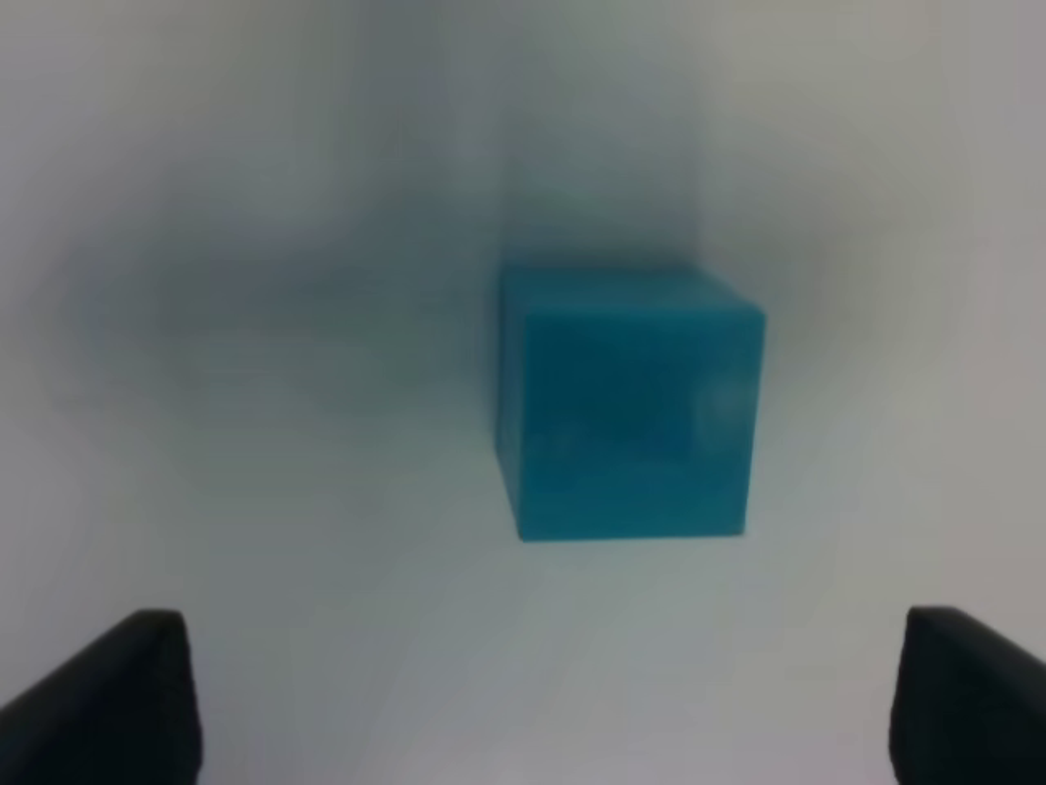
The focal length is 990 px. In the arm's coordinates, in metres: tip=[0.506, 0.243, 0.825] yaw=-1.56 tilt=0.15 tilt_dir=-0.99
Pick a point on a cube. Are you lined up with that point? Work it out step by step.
Cube: pixel (631, 401)
Going straight down, the gripper lands at: (519, 501)
Error right in the image: about 0.018 m
Error up in the image: about 0.016 m
Image right, in the arm's axes = (cos(yaw), sin(yaw)) = (cos(-1.56), sin(-1.56)) = (0.011, -1.000)
Image up, in the arm's axes = (-sin(yaw), cos(yaw)) = (1.000, 0.011)
Move = error right * image right + error up * image up = 0.018 * (0.011, -1.000) + 0.016 * (1.000, 0.011) = (0.016, -0.018) m
Goal = tip + move = (0.506, 0.243) + (0.016, -0.018) = (0.522, 0.225) m
Distance to move = sqrt(0.016^2 + (-0.018)^2) = 0.024 m
Lined up (within 0.02 m)? 0.024 >= 0.02, so no
